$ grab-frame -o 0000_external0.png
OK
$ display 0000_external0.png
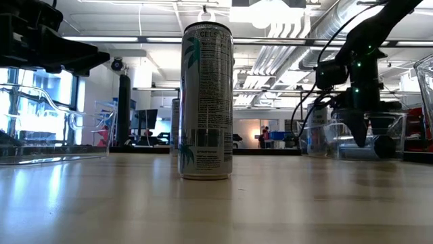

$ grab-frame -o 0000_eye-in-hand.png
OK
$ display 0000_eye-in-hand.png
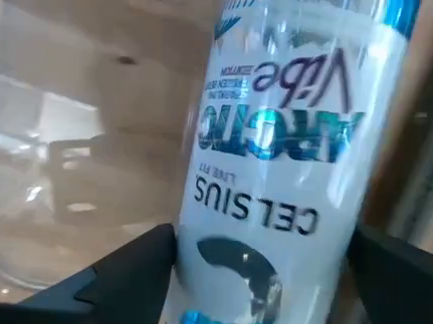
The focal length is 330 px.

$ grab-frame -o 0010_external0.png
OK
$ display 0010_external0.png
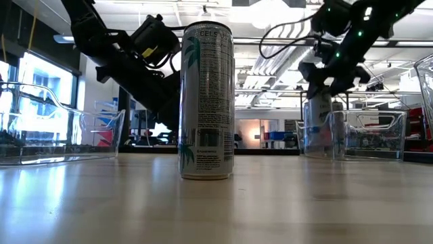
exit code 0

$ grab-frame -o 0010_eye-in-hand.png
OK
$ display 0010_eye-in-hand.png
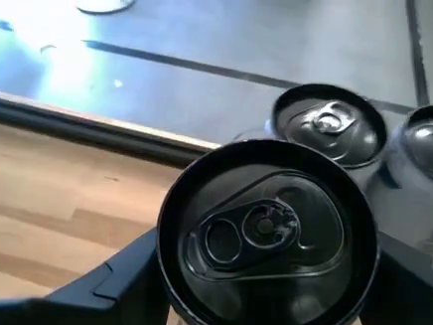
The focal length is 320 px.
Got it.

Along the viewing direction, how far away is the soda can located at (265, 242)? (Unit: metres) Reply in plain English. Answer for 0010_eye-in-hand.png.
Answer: 0.083 metres from the camera.
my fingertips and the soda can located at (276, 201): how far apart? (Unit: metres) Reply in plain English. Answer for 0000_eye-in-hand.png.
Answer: The fingertips are 0.033 metres from the soda can located at (276, 201).
